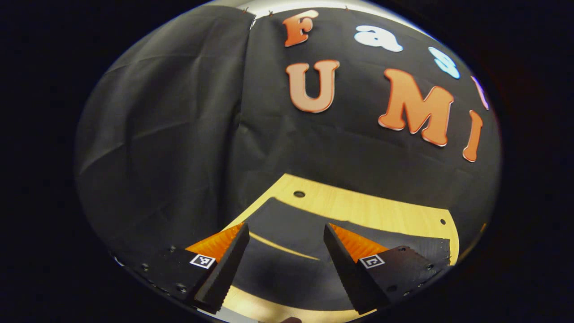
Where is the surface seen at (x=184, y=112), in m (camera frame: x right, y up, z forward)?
(-0.468, 0.272, 0.487)

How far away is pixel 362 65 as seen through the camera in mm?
397

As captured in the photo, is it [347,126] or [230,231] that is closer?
[230,231]

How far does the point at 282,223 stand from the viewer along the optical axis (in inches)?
16.62

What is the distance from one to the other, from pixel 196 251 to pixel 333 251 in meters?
0.112

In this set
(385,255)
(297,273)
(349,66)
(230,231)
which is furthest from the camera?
(349,66)

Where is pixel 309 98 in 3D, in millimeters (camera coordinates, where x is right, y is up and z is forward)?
(100, 342, 576)

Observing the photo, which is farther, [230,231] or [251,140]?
[251,140]

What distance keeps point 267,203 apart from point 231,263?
44.3 cm

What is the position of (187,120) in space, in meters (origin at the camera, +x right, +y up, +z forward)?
(-0.461, 0.234, 0.516)

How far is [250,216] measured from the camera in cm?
43.7

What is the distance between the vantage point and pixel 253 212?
0.459 meters

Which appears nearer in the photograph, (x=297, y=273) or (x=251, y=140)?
(x=297, y=273)

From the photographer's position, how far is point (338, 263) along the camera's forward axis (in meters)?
0.082

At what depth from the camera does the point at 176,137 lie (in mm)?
496

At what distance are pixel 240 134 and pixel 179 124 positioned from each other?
1.217ft

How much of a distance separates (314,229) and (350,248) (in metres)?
0.354

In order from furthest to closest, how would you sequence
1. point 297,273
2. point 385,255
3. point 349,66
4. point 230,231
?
point 349,66 > point 297,273 > point 230,231 > point 385,255

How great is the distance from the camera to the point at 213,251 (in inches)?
2.95

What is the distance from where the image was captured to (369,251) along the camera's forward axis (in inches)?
2.87

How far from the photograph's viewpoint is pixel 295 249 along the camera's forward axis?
328mm

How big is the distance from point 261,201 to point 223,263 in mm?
467

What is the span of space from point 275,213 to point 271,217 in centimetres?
2.6
